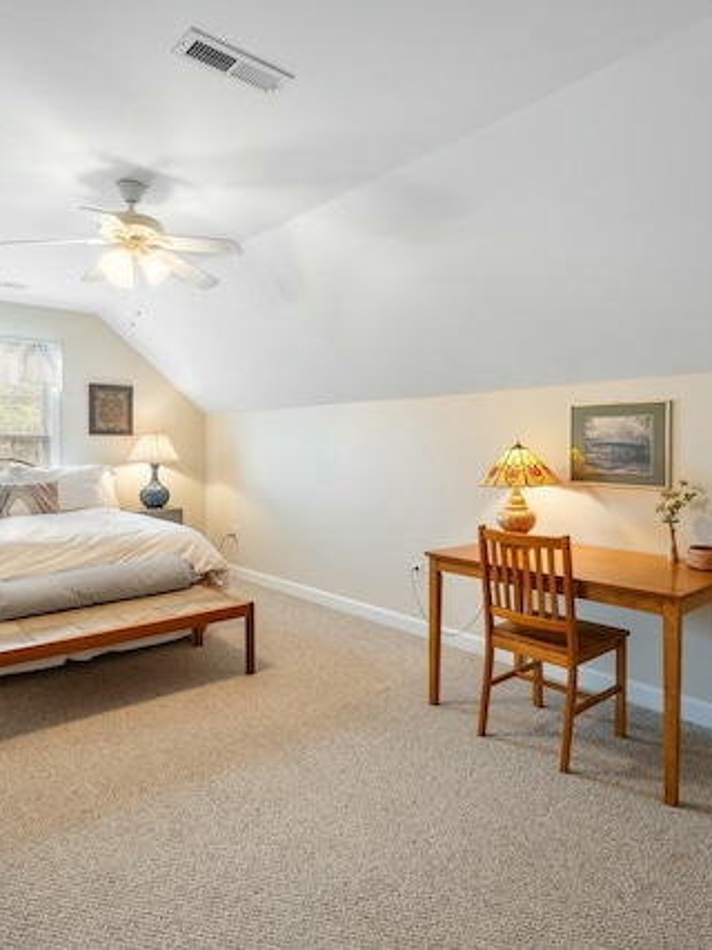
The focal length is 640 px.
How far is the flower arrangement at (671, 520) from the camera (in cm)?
287.1
